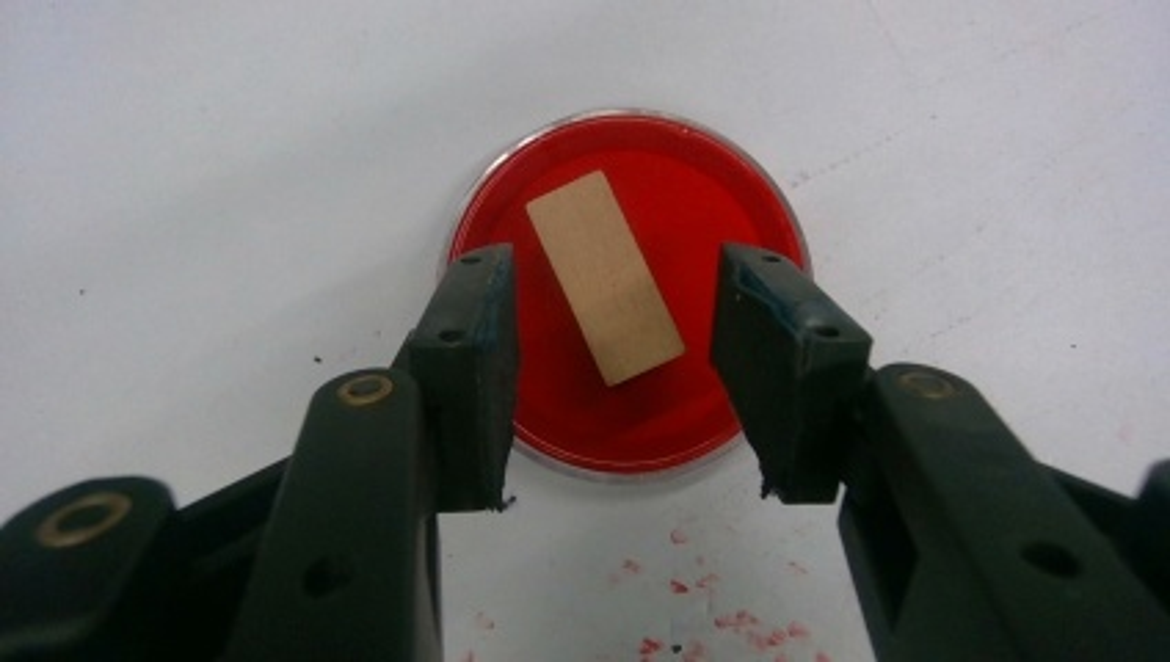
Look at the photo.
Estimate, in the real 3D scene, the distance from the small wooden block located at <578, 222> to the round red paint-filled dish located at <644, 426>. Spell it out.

two inches

